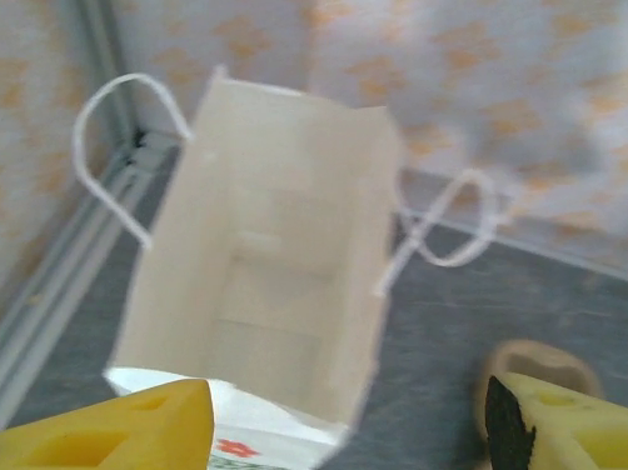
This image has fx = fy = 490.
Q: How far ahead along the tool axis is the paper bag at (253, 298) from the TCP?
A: 14.1 inches ahead.
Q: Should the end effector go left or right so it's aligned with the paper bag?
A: Looks like left.
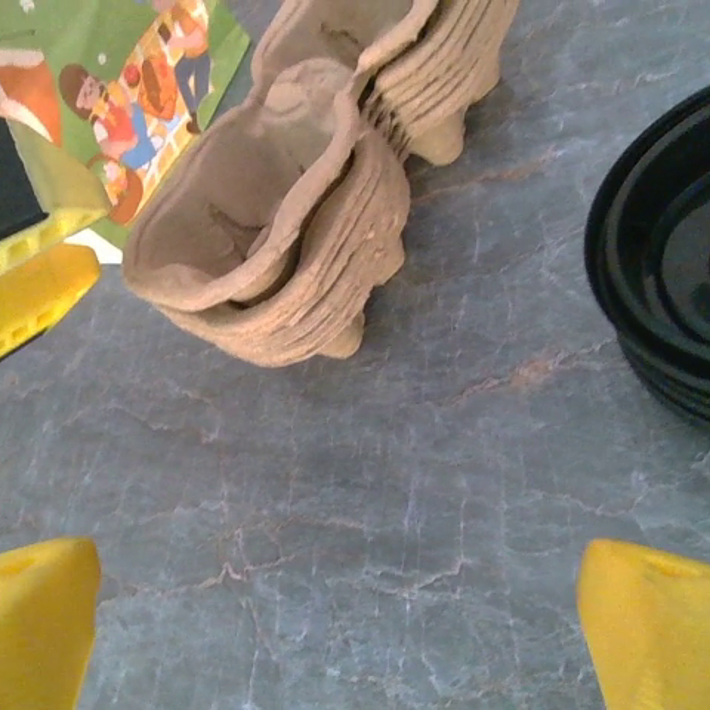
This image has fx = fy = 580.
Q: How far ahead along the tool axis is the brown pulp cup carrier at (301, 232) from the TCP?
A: 5.0 inches ahead.
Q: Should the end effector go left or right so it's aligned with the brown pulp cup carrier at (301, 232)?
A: Looks like left.
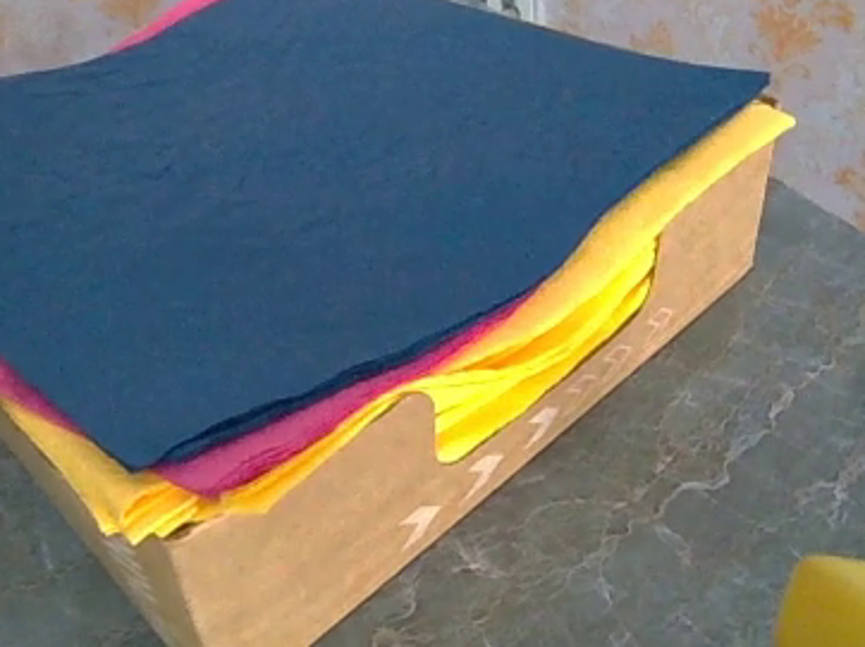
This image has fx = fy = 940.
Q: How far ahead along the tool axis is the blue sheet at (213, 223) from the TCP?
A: 5.4 inches ahead.
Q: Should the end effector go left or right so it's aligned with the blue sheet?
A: Looks like left.
